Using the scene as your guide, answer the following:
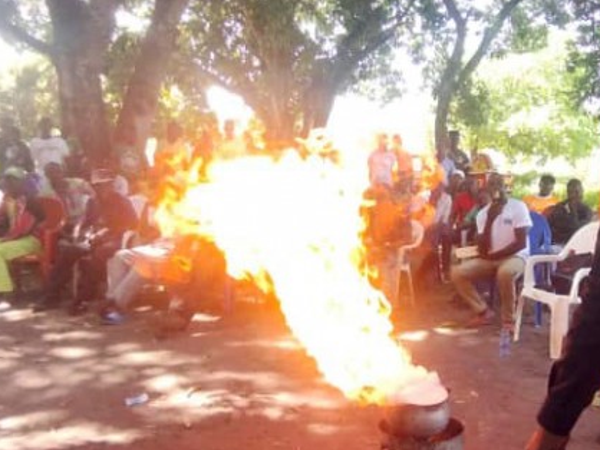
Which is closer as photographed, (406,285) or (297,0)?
(406,285)

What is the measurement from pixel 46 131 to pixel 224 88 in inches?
386

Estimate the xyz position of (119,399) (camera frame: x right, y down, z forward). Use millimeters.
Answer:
(-1622, 1583, 6366)

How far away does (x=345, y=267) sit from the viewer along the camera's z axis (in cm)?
569

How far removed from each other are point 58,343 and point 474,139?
24.4 meters

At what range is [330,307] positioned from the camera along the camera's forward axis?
549 centimetres

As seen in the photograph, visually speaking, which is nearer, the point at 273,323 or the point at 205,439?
the point at 205,439

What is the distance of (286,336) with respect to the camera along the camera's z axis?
852 cm

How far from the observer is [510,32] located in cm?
2050

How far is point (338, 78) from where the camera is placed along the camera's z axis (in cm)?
1988

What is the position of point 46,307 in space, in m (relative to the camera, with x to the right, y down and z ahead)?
(-3.68, 1.21, 10.41)

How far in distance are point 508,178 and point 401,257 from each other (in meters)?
2.47

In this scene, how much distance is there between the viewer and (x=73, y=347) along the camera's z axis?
8.25m

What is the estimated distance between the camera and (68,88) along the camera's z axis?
13675mm

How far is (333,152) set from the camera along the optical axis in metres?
8.06

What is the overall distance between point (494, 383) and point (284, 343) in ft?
8.75

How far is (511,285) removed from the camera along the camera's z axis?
8.28 metres

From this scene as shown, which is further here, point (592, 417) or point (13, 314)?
point (13, 314)

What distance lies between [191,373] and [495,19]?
1424 cm

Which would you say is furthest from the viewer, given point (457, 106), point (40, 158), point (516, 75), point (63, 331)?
point (516, 75)

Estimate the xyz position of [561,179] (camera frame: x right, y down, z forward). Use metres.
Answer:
(13.10, -2.27, 33.59)

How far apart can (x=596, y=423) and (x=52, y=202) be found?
27.7ft

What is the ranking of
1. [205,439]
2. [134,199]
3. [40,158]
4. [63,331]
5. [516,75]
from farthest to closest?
[516,75] > [40,158] > [134,199] > [63,331] > [205,439]
